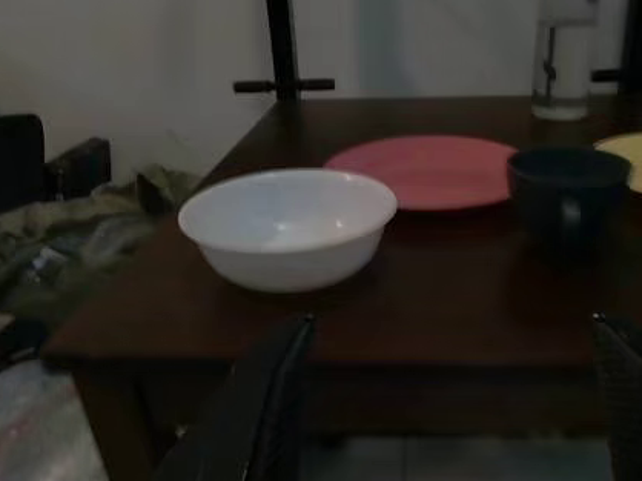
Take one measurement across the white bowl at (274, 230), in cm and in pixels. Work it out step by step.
Physical span ≈ 13.4 cm
Edges: (183, 230), (381, 230)
Span in the image = 381 - 183 = 198 px
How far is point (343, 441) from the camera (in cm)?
119.2
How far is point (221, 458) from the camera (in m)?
0.072
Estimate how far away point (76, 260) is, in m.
1.013
